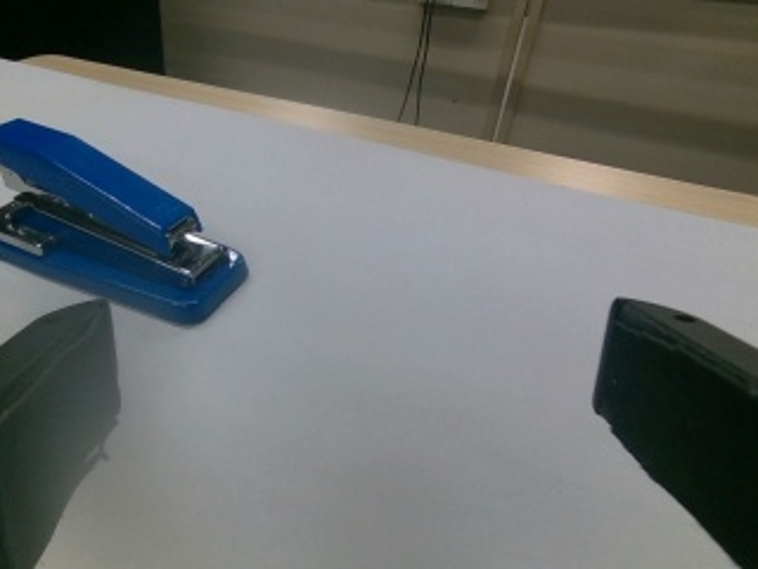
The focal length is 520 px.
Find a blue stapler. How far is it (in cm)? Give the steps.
Pixel: (91, 228)
Endpoints: (80, 288), (127, 169)
Span in the image = √((127 − 80)² + (288 − 169)²) = 128 px
True span ≈ 5.8 cm
Distance = focal length × true span ÷ span in the image = 520 × 5.8 ÷ 128 = 23.6 cm
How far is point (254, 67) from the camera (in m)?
1.536
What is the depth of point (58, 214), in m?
0.244
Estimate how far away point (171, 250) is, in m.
0.221
